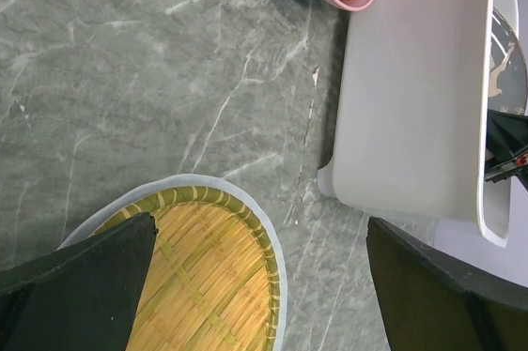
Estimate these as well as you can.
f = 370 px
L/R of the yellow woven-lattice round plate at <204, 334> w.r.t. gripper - left
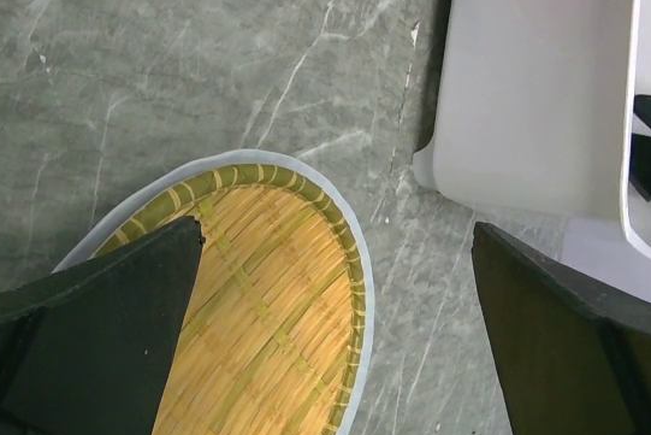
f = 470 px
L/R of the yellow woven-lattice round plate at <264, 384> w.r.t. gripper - left
